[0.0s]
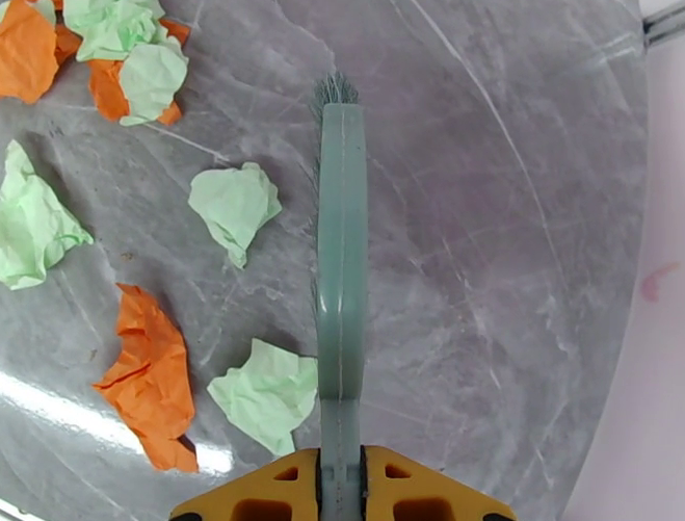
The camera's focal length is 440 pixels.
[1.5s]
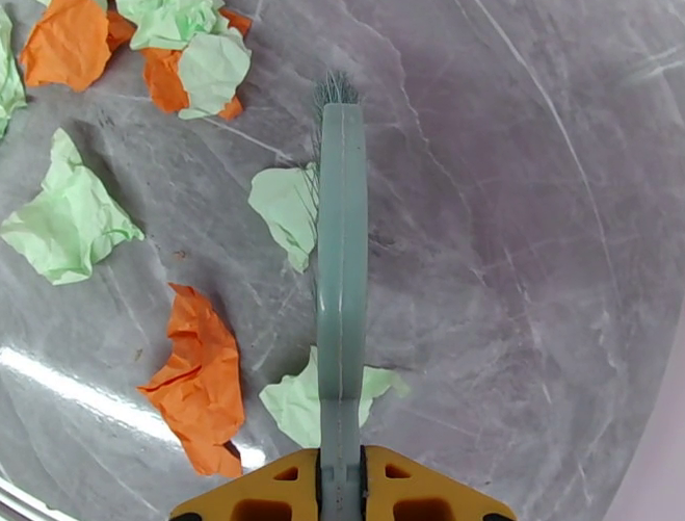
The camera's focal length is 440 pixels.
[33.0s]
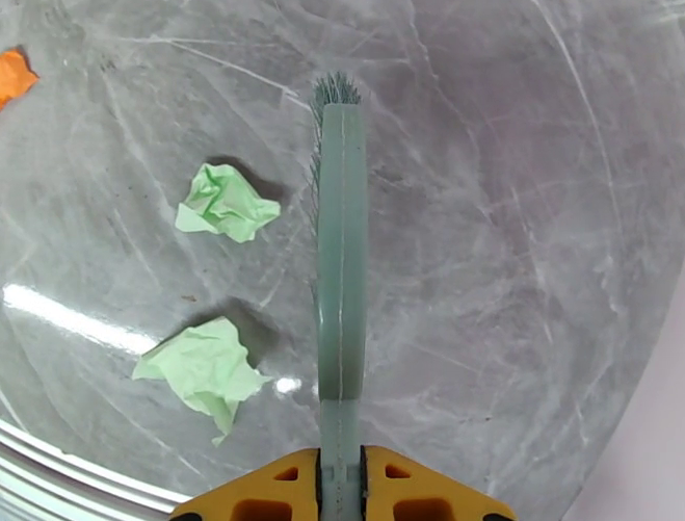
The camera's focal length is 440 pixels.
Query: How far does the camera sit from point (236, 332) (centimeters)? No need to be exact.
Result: ~26 centimeters.
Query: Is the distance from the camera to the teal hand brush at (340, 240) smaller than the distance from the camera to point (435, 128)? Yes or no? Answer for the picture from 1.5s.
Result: Yes.
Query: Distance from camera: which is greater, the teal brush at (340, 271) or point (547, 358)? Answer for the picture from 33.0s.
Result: Point (547, 358).
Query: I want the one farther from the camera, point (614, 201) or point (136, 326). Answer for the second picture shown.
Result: Point (614, 201).
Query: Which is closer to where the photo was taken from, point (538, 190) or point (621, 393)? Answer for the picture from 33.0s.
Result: Point (538, 190).
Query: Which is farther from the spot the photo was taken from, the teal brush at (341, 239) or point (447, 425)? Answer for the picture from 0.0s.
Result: Point (447, 425).
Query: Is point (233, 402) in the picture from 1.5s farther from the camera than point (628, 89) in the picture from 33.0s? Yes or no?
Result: No.
